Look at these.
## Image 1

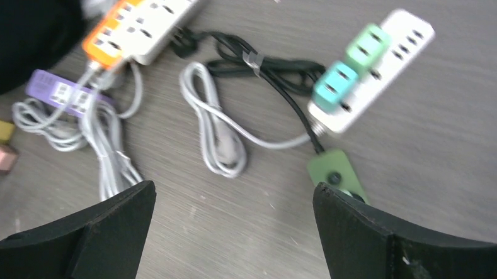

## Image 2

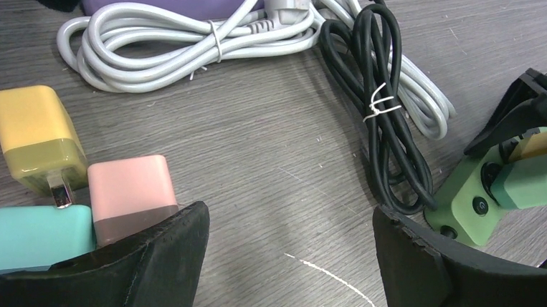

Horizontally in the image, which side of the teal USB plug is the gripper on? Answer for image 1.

left

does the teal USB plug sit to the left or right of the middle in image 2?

right

